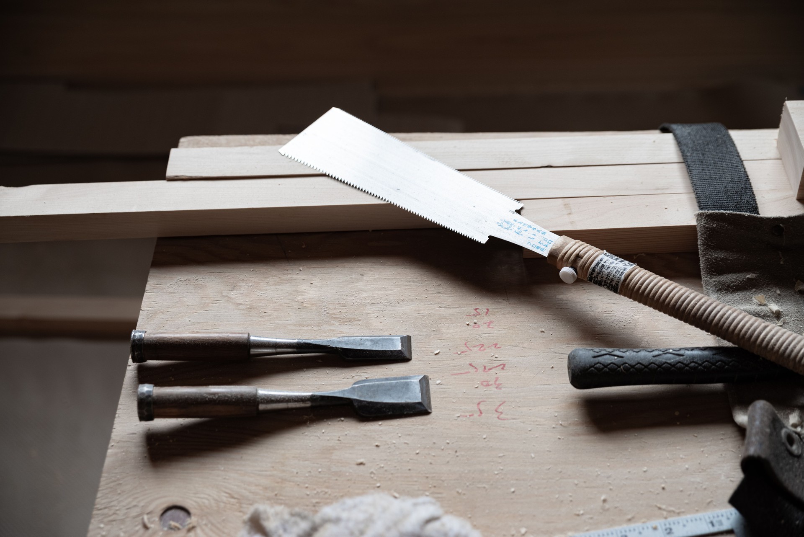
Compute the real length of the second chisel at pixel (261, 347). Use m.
about 0.221 m

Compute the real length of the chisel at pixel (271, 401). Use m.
about 0.223 m

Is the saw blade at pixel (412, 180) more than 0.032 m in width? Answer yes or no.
yes

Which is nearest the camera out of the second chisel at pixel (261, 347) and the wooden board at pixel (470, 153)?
the second chisel

